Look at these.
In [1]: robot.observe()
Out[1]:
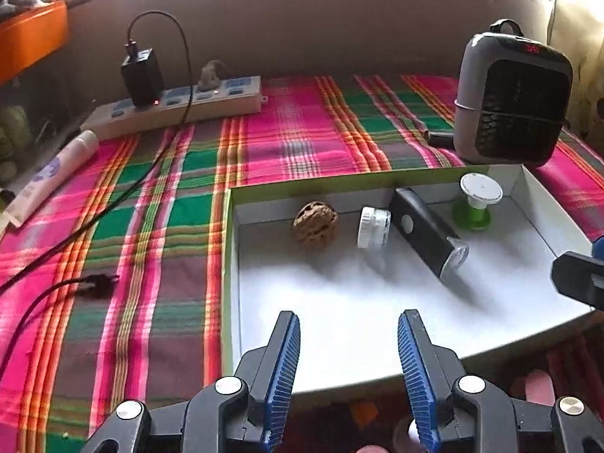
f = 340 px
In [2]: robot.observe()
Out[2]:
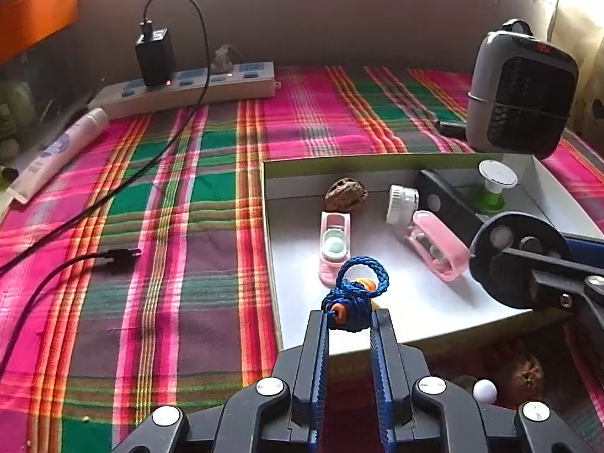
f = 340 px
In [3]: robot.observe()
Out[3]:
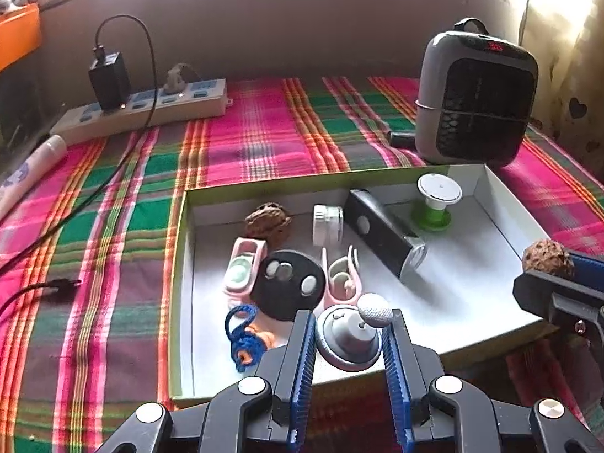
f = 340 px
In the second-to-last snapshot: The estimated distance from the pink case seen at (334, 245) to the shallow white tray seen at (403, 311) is 5.6 cm.
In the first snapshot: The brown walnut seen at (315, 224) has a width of 2.8 cm.
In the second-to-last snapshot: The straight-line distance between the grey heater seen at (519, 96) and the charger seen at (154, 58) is 40.9 cm.
